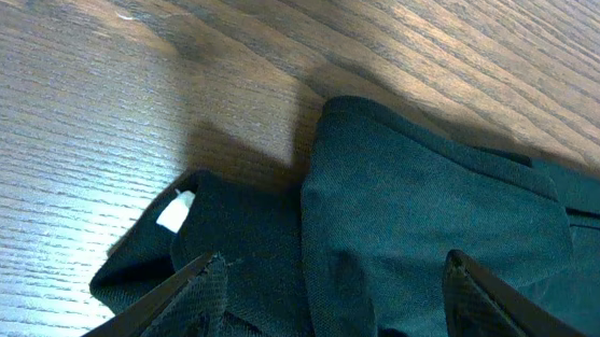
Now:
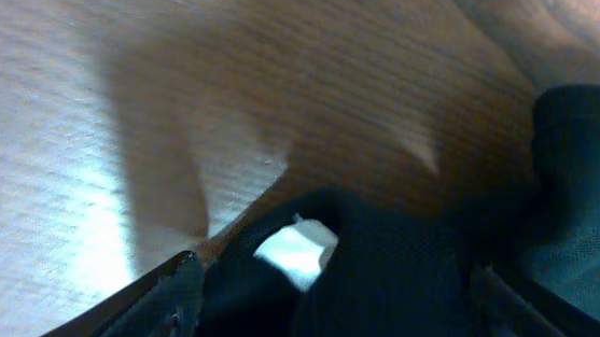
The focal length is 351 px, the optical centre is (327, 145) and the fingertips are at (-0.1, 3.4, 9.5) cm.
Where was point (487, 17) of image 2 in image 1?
[289, 66]
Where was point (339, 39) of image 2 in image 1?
[198, 86]
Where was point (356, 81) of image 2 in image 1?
[212, 109]
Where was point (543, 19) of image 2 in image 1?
[325, 64]
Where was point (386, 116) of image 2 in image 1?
[235, 129]
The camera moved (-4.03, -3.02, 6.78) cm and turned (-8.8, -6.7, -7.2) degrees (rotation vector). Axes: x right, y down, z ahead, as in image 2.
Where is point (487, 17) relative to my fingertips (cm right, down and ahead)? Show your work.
Same point in image 1: (289, 66)
Lens distortion: small
Without the rotation = (289, 66) rotated by (8.8, 6.7, 7.2) degrees = (343, 6)
Shift in x = 343 - 487 = -144 px
Pixels from centre = 343 - 327 = 16 px
Depth = (focal length × move right - pixels from centre × move ahead) / shift = (351 × (-4.03) - 16 × 6.78) / (-144) = (-1414.53 - 108.48) / (-144) = -1523.01 / (-144) = 10.6 cm
Right of the camera = (x - centre x) × depth / focal length = (487 - 327) × 10.6 / 351 = 4.8 cm
Down from the camera = (y - centre y) × depth / focal length = (17 - 145) × 10.6 / 351 = -3.9 cm
From the fingertips = (right, down, depth) - fingertips = (4.8, -3.9, 10.6) - (-0.1, 3.4, 9.5) = (4.9, -7.3, 1.1) cm
Would the fingertips close on that exact spot? no
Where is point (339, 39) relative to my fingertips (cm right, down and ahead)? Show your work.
Same point in image 1: (198, 86)
Lens distortion: small
Without the rotation = (198, 86) rotated by (8.8, 6.7, 7.2) degrees = (250, 18)
Shift in x = 250 - 339 = -89 px
Pixels from centre = 250 - 327 = -77 px
Depth = (focal length × move right - pixels from centre × move ahead) / shift = (351 × (-4.03) - (-77) × 6.78) / (-89) = (-1414.53 - (-522.06)) / (-89) = -892.47 / (-89) = 10.0 cm
Right of the camera = (x - centre x) × depth / focal length = (339 - 327) × 10.0 / 351 = 0.3 cm
Down from the camera = (y - centre y) × depth / focal length = (39 - 145) × 10.0 / 351 = -3.0 cm
From the fingertips = (right, down, depth) - fingertips = (0.3, -3.0, 10.0) - (-0.1, 3.4, 9.5) = (0.4, -6.4, 0.5) cm
Would the fingertips close on that exact spot? no
